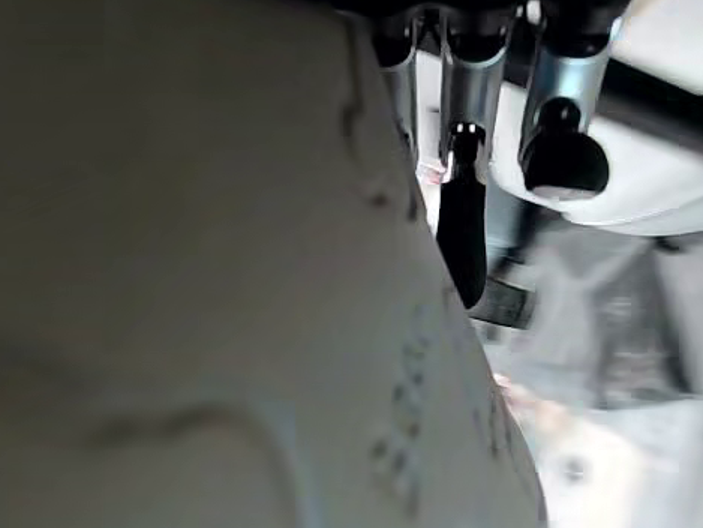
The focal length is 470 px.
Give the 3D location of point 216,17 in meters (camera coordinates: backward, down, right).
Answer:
(-0.050, -0.026, -0.014)

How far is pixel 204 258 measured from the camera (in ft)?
0.16

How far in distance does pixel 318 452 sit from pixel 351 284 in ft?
0.07

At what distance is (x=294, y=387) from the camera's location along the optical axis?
5.6cm

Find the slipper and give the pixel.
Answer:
[182,321]

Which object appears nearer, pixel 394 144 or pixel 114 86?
pixel 114 86

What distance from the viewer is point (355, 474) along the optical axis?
6.4 centimetres

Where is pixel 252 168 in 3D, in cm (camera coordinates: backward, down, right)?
(-5.3, -1.1, -1.1)

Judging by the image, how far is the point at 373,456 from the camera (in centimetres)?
6.7

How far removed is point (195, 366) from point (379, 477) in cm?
3.5

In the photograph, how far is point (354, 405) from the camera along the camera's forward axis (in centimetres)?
6.5

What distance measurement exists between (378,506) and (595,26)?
8.5 cm

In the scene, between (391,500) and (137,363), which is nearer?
(137,363)

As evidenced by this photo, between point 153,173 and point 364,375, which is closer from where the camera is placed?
point 153,173

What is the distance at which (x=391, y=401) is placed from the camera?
0.07 metres

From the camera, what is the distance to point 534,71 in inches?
3.96

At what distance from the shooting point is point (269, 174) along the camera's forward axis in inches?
2.15

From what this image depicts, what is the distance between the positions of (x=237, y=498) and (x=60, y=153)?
0.04m
